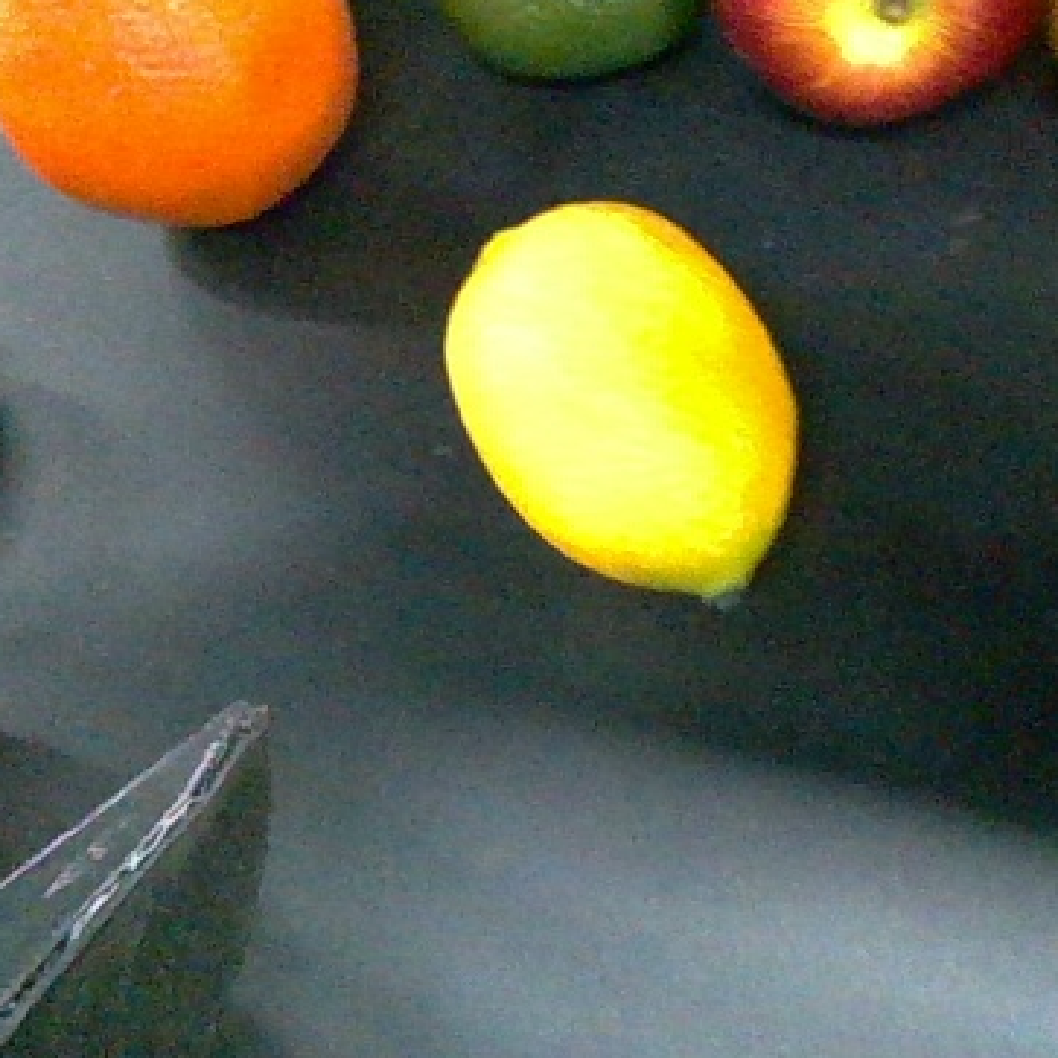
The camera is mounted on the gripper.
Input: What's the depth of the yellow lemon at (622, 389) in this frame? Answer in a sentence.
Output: The distance from the camera to the yellow lemon at (622, 389) is 22.3 cm.
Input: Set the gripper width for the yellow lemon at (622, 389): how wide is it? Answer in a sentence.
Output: The real-world width of the yellow lemon at (622, 389) is close to 8.8 cm.
